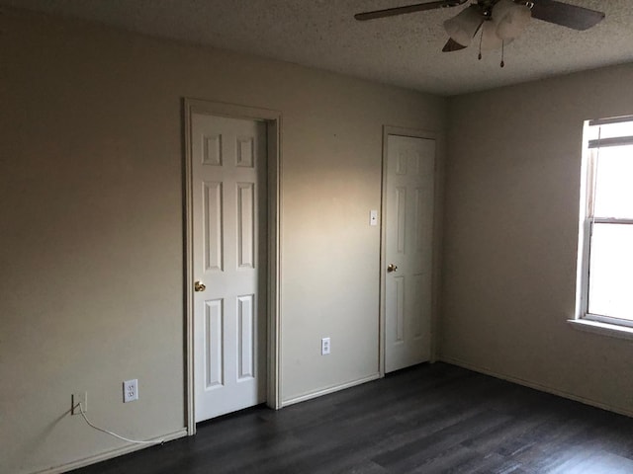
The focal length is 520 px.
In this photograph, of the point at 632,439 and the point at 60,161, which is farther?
the point at 632,439

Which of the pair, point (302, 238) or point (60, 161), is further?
point (302, 238)

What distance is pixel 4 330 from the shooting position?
254 centimetres

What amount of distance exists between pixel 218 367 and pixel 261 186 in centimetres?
124

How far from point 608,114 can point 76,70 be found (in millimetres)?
3353

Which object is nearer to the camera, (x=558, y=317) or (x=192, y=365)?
(x=192, y=365)

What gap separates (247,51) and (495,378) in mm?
3168

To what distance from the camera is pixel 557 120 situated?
3.81 meters

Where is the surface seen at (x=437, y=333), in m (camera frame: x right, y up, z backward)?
(1.10, -0.87, -4.68)

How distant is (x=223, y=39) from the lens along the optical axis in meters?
2.97

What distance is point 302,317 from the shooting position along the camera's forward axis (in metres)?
3.68

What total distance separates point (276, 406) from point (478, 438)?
1332mm

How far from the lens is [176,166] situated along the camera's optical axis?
9.91 feet

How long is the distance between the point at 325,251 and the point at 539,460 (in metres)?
1.87

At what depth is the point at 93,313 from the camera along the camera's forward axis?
9.13 ft

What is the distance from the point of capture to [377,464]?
2.85 meters

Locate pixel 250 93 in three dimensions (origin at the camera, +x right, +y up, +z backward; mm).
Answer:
(-422, 924, -3316)

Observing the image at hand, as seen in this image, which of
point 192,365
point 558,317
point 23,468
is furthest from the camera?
point 558,317

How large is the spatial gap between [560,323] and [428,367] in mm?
1184

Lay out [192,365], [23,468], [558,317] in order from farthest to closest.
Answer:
[558,317], [192,365], [23,468]

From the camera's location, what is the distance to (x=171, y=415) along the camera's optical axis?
10.2ft

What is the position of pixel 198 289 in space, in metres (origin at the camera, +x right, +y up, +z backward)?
(-0.74, -0.33, -3.24)

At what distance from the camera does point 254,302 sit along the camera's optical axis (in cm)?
353
